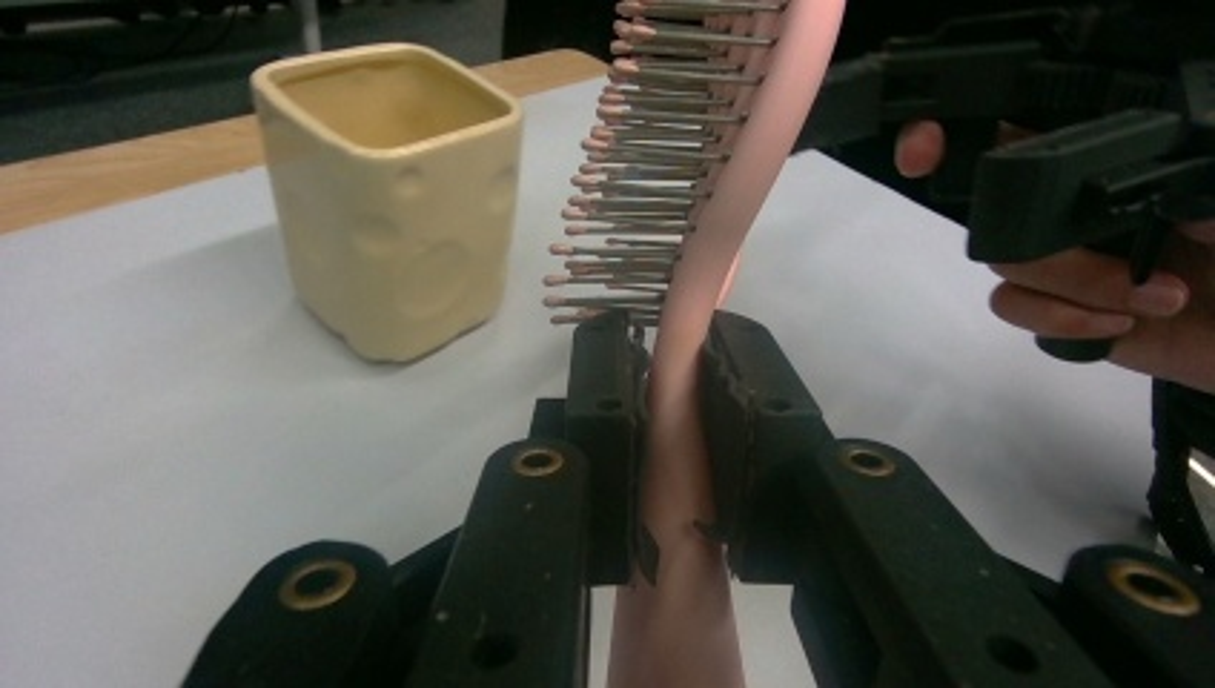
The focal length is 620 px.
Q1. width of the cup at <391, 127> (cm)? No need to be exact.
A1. Around 10 cm.

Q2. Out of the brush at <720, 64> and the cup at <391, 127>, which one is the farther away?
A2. The cup.

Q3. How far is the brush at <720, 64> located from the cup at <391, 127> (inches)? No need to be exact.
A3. Around 10 in.

